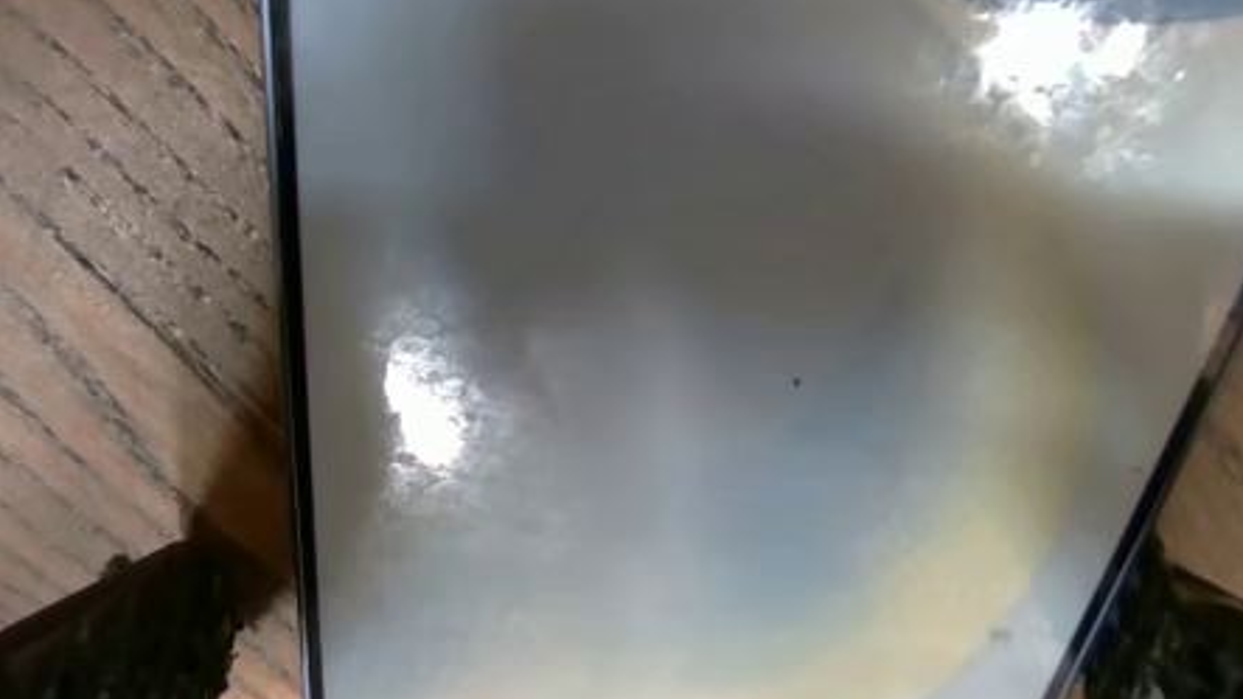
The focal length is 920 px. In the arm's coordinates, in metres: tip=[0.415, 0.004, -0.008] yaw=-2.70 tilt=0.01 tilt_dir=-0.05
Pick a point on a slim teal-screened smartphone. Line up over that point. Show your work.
Slim teal-screened smartphone: at (728, 329)
Spot straight below the gripper: (664, 596)
Offset right in the picture ≈ 0.006 m
Offset up in the picture ≈ 0.031 m
Picture right, in the arm's axes = (cos(yaw), sin(yaw)) = (cos(-2.70), sin(-2.70)) = (-0.904, -0.427)
Picture up, in the arm's axes = (-sin(yaw), cos(yaw)) = (0.427, -0.904)
Move = offset right × picture right + offset up × picture up = 0.006 × (-0.904, -0.427) + 0.031 × (0.427, -0.904) = (0.008, -0.031) m
New position = tip + move = (0.415, 0.004) + (0.008, -0.031) = (0.423, -0.027) m
Distance to move = √(0.008² + (-0.031)²) = 0.032 m
Already lined up (within 0.02 m)? 0.032 ≥ 0.02, so no
